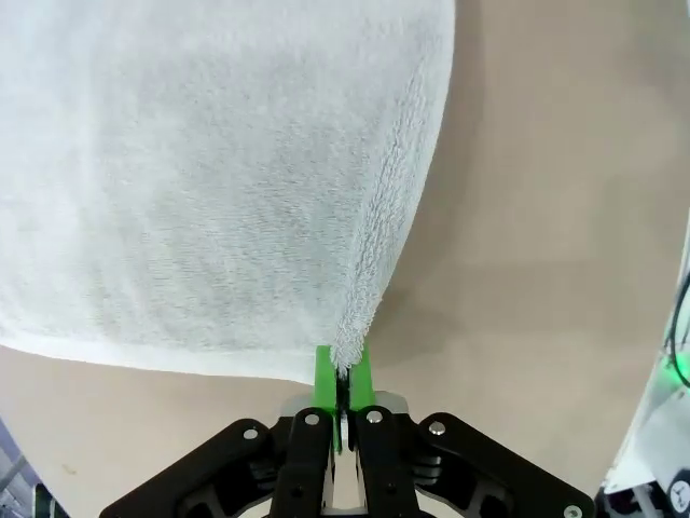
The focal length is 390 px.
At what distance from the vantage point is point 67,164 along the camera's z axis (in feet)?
0.575

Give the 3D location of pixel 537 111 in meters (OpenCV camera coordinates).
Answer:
(0.083, -0.066, 0.143)

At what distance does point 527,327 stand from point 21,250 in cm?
31.7

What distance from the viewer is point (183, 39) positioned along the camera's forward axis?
147 mm

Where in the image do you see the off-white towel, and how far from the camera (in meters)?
[217, 162], 0.167 meters

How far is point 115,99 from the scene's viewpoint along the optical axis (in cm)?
16.0

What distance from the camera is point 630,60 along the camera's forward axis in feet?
0.412

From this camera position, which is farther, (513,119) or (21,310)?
(21,310)

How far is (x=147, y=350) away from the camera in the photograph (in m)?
0.214

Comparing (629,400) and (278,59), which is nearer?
(278,59)

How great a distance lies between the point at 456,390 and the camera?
19.9 centimetres

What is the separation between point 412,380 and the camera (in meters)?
0.200

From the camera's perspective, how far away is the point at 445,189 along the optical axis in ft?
0.528

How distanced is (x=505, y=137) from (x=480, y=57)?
0.116 feet

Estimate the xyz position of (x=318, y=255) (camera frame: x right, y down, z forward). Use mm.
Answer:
(-11, -5, 179)

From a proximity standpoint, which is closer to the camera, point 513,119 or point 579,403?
point 513,119

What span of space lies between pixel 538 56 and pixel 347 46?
81 mm

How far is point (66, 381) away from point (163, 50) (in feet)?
0.821
